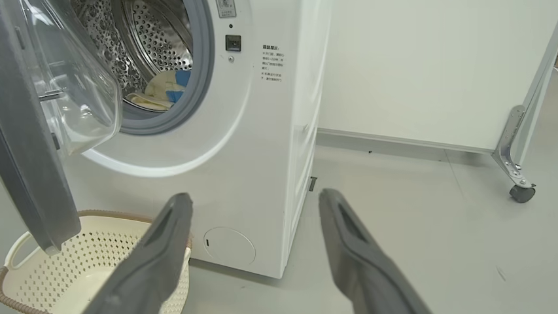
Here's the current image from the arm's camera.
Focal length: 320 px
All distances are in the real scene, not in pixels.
> dist the spot at pixel [210, 46] to the spot at pixel [360, 176]?
From the spot at pixel [210, 46] to the spot at pixel [360, 176] it is 736 mm.
> What is the distance between the spot at pixel [287, 122] and the spot at pixel [556, 113], measured point to point?
The straight-line distance between the spot at pixel [287, 122] and the spot at pixel [556, 113] is 1859 mm.
> How far do you reckon the spot at pixel [199, 112] is from the spot at pixel [55, 188]?
Measured point to point, the spot at pixel [199, 112] and the spot at pixel [55, 188] are 283 mm apart.
> Are the camera and the spot at pixel [360, 176] less than 440 mm apart?
No.
> please estimate depth for the spot at pixel [287, 122]
The depth of the spot at pixel [287, 122] is 467 mm.
> Give me the range from the camera to the spot at pixel [556, 113].
Measured from the camera, the spot at pixel [556, 113] is 1692 mm away.
